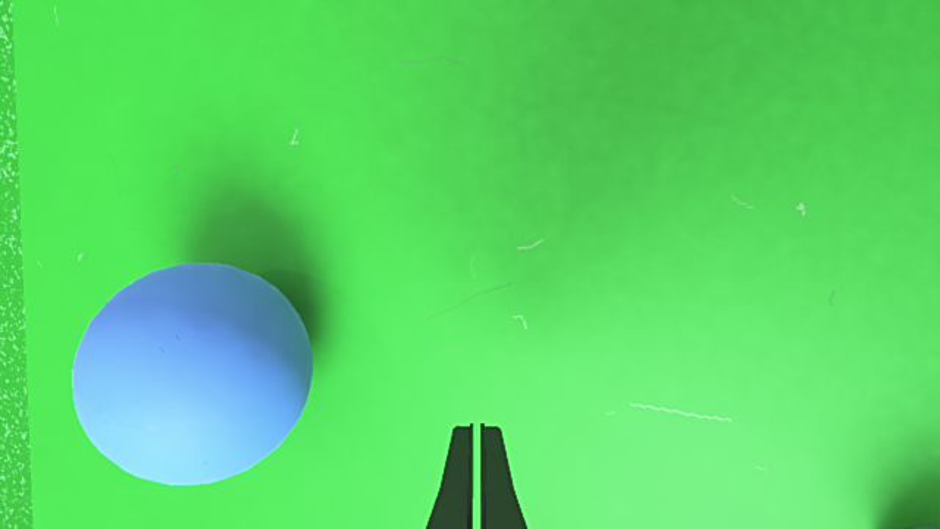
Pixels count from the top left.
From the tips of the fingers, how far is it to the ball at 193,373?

4.8 centimeters

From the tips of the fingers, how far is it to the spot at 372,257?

4.6 centimeters

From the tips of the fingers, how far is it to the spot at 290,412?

3.8 centimeters

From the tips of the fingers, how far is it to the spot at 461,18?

7.4 centimeters

